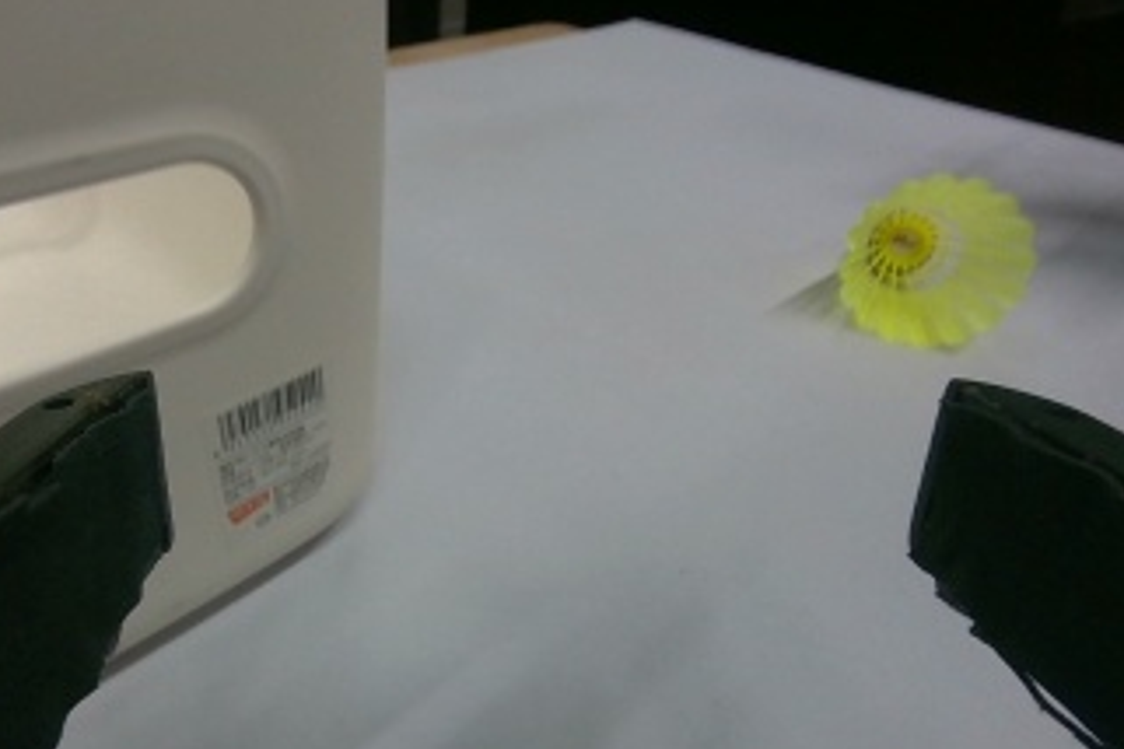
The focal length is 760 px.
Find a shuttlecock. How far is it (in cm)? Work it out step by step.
Pixel: (940, 260)
Edges: (904, 345), (970, 179)
Apparent span = √((970 - 904)² + (345 - 179)²) = 179 px
True span ≈ 6.8 cm
Depth = focal length · true span / apparent span = 760 · 6.8 / 179 = 28.9 cm
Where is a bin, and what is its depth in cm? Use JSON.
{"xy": [43, 218], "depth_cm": 31.6}
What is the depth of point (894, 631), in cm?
19.2
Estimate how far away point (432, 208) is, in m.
0.351
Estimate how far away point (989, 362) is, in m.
0.286
